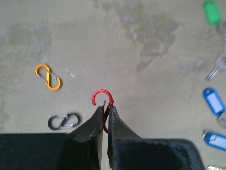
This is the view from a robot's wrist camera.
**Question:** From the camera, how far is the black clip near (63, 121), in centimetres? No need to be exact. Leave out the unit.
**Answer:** 22

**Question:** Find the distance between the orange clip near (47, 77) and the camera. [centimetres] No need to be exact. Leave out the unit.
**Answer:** 22

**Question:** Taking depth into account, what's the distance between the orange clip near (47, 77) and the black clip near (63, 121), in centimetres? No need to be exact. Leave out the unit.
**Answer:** 8

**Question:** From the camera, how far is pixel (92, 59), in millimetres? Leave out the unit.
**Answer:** 231

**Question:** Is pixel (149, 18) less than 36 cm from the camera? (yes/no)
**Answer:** Yes

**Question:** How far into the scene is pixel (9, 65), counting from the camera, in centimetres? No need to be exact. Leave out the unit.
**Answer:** 23

